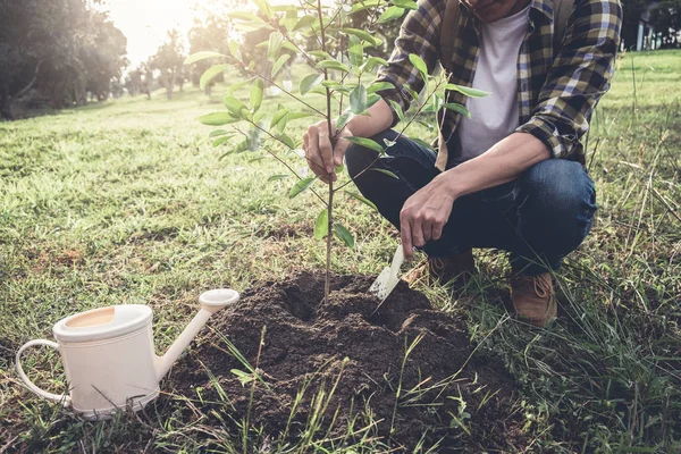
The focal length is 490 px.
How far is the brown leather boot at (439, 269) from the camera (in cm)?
219.1
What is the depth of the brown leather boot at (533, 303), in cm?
187.2
